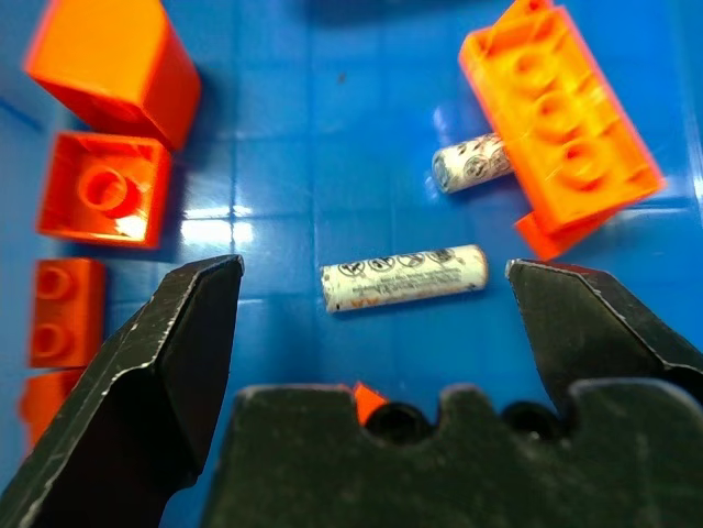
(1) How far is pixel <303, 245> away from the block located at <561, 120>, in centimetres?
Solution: Straight line: 8.0 centimetres.
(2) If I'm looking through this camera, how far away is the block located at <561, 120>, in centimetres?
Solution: About 11.6 centimetres.
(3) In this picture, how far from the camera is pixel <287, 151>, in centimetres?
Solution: Maybe 13.8 centimetres.
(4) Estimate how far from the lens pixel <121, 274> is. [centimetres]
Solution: Depth: 12.5 centimetres.
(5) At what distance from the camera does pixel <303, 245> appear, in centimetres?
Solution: It's about 13.2 centimetres away.
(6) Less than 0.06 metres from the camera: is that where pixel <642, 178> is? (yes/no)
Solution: No.
